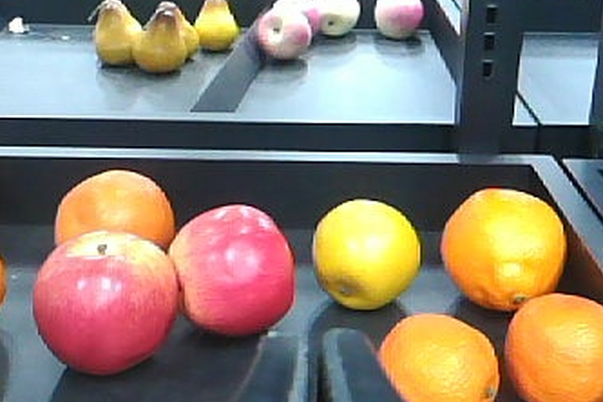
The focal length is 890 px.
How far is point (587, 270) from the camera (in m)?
0.65
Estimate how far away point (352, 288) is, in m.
0.67
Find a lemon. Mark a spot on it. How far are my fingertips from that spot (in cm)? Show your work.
Where the fingertips would meet: pixel (310, 400), depth ≈ 12.0 cm
Lemon: pixel (368, 250), depth ≈ 65.5 cm
Forward = object depth - fingertip depth = 65.5 - 12.0 = 53.5 cm
Right of the fingertips ≈ 4.3 cm
Down from the fingertips ≈ 2.4 cm
Total distance = √(forward² + right² + down²) = √(53.5² + 4.3² + 2.4²) = 53.7 cm
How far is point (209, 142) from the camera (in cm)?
90.7
